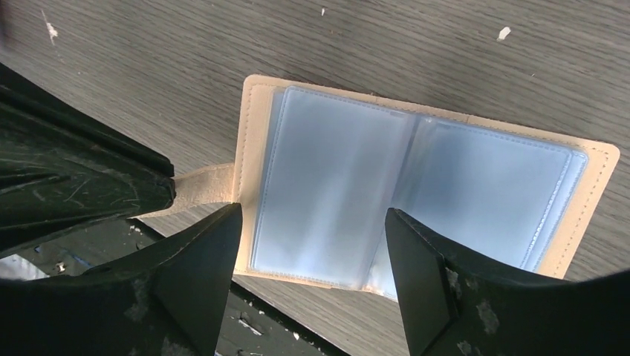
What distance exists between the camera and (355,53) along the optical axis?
15.4 cm

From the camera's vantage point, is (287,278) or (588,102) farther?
(287,278)

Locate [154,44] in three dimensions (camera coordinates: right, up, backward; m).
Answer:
(-0.098, 0.082, -0.192)

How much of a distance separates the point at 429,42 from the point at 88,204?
15.1 cm

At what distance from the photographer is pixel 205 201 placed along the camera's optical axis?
0.482 ft

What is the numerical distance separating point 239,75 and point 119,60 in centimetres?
9.1

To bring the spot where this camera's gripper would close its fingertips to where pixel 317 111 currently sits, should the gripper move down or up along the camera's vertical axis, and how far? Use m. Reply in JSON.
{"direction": "up", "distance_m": 0.047}

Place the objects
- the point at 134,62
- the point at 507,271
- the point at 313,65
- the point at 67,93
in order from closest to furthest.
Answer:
1. the point at 507,271
2. the point at 313,65
3. the point at 134,62
4. the point at 67,93

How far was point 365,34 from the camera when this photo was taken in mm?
150

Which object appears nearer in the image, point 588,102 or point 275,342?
point 588,102

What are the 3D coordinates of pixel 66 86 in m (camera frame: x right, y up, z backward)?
(-0.179, 0.066, -0.227)

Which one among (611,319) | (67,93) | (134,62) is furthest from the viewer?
(67,93)

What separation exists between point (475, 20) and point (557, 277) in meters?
0.120

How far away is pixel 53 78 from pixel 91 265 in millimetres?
147

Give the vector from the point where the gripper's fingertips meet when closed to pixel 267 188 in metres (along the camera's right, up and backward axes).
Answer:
(-0.021, 0.012, -0.004)

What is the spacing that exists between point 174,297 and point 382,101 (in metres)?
0.118

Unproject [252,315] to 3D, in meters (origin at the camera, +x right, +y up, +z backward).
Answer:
(-0.043, -0.093, -0.217)

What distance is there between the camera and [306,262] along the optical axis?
0.166m

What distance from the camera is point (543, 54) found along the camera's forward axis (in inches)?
5.08

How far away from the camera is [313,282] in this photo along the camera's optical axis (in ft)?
0.563

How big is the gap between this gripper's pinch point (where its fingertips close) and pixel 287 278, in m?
0.044

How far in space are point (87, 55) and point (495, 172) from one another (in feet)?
0.841

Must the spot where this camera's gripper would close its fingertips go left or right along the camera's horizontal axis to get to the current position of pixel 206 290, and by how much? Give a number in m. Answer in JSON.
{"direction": "left", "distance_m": 0.033}

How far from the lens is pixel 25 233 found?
0.107m

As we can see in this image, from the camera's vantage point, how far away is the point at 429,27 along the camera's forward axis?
0.140m

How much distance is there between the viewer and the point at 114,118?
21.7 cm

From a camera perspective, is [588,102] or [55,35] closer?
[588,102]
